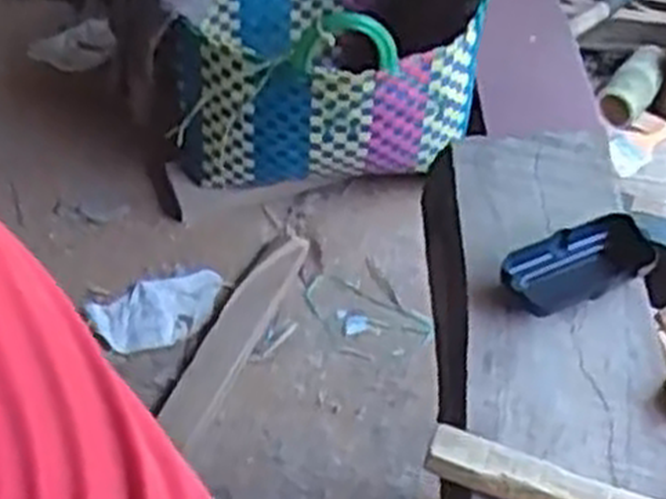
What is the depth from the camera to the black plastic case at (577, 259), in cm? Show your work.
Edges: (511, 296), (644, 234)
Actual size across the line of sight ~ 10.3 cm
Apparent size = sqrt((644 - 511)**2 + (296 - 234)**2) = 147 px
Focal length ~ 1050 px
Distance = focal length * actual size / apparent size = 1050 * 10.3 / 147 = 73.6 cm
